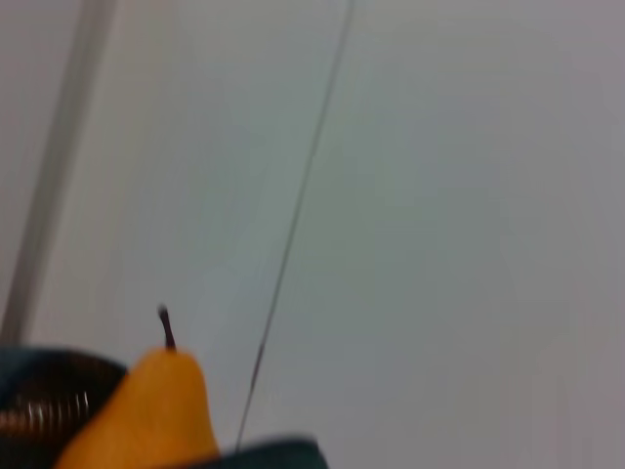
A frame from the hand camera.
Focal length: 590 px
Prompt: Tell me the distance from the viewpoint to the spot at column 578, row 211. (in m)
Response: 0.310 m or so.

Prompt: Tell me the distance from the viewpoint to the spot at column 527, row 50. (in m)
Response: 0.340 m or so.

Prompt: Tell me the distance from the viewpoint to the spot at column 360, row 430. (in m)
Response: 0.405 m or so.

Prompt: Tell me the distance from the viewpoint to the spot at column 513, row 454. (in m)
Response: 0.328 m or so.

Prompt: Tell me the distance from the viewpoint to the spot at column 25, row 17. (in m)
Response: 0.924 m or so.

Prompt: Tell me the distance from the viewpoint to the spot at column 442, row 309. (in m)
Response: 0.365 m or so.

